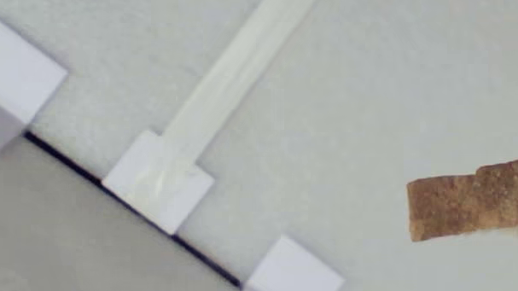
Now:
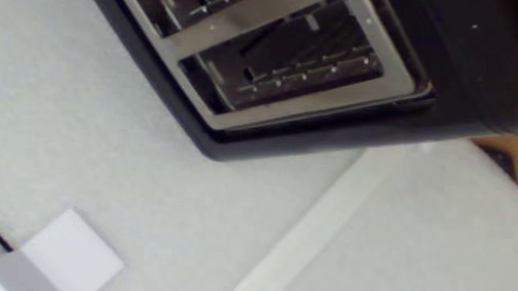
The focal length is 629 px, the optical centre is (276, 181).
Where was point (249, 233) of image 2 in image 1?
[207, 19]
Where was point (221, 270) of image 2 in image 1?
[180, 66]
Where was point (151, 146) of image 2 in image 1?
out of view
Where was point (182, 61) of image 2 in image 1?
out of view
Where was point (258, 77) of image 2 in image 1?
out of view
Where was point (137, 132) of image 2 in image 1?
out of view
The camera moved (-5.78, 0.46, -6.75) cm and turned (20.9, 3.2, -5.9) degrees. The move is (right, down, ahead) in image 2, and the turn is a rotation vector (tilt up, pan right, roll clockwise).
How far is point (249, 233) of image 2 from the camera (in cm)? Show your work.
Same point in image 1: (207, 19)
Lens distortion: small
With the camera's turn undone = (207, 19) rotated by (-20.9, -3.2, 5.9) degrees = (178, 244)
Disparity in x = 178 - 249 = -71 px
Pixels from centre = 178 - 276 = -98 px
Depth = (focal length * move right - pixels from centre * move ahead) / disparity = (629 * (-5.78) - (-98) * (-6.75)) / (-71) = (-3635.62 - 661.5) / (-71) = -4297.12 / (-71) = 60.5 cm
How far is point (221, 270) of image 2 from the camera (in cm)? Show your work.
Same point in image 1: (180, 66)
Lens distortion: small
With the camera's turn undone = (180, 66) rotated by (-20.9, -3.2, 5.9) degrees = (144, 286)
Disparity in x = 144 - 221 = -77 px
Pixels from centre = 144 - 276 = -132 px
Depth = (focal length * move right - pixels from centre * move ahead) / disparity = (629 * (-5.78) - (-132) * (-6.75)) / (-77) = (-3635.62 - 891) / (-77) = -4526.62 / (-77) = 58.8 cm
